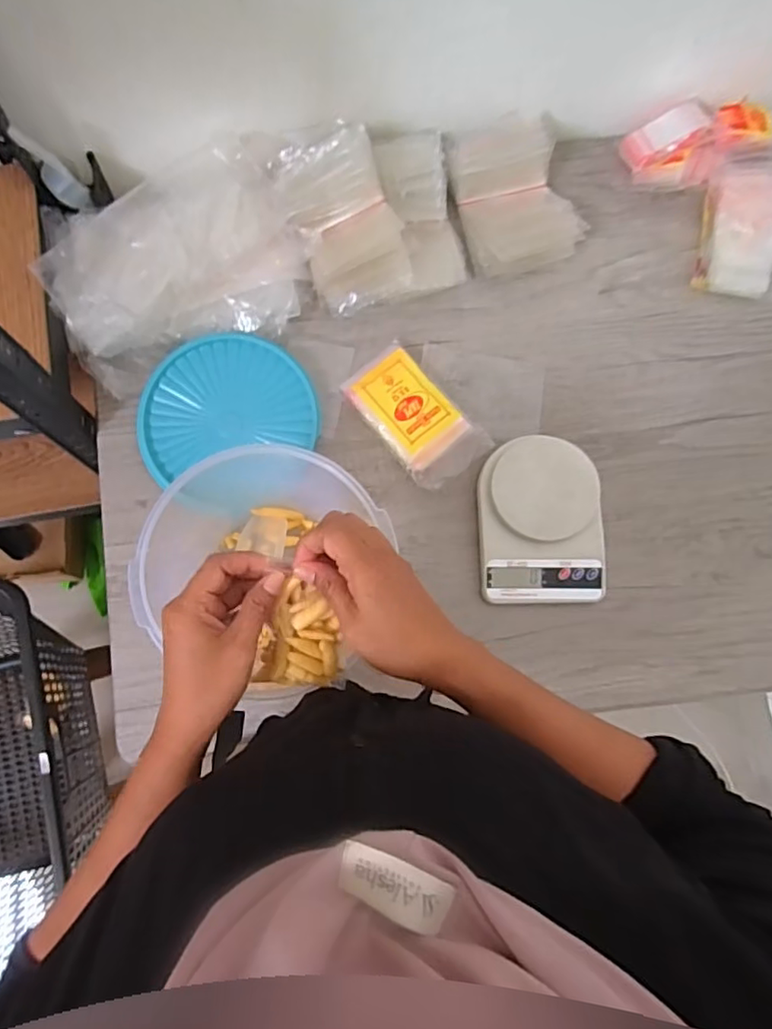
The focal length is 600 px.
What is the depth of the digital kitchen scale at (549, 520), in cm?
65.6
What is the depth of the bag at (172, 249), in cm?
69.3
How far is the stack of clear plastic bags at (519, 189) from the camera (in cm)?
69.8
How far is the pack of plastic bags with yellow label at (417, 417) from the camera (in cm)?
69.0
